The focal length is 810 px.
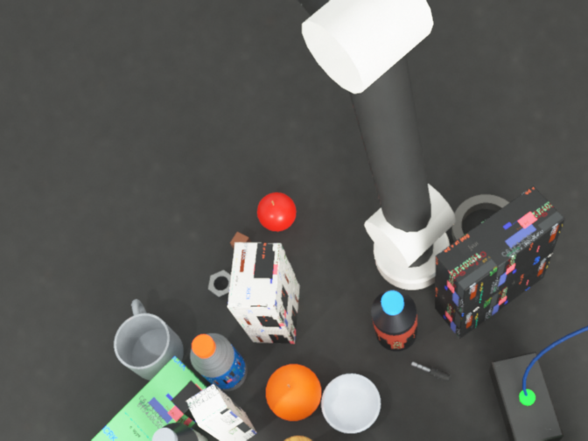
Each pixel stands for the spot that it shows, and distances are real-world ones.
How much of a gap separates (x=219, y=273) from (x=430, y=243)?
34.8 centimetres

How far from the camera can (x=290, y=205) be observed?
4.233ft

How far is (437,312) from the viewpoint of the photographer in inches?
48.42

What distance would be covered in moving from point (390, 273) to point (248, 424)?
0.307m

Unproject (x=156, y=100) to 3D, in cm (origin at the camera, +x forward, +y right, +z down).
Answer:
(146.7, -24.7, -21.6)

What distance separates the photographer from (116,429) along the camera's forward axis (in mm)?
1164

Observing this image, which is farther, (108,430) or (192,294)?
(192,294)

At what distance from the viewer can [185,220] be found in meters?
1.360

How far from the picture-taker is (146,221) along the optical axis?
137.0 cm

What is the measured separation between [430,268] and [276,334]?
0.253 meters

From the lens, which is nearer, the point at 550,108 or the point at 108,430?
the point at 108,430

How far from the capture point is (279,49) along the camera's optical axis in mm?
1471

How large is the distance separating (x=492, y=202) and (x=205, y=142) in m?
0.499

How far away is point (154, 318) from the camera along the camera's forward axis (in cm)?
122.2

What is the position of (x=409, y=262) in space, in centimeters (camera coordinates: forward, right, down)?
(113.0, 16.0, 5.9)

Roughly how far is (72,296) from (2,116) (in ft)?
1.302

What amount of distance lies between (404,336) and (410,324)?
0.109 ft

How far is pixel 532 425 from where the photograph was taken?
108.6 cm

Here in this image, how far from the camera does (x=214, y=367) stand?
112.7 cm

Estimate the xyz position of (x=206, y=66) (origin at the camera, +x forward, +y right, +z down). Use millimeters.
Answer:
(1481, -158, -280)
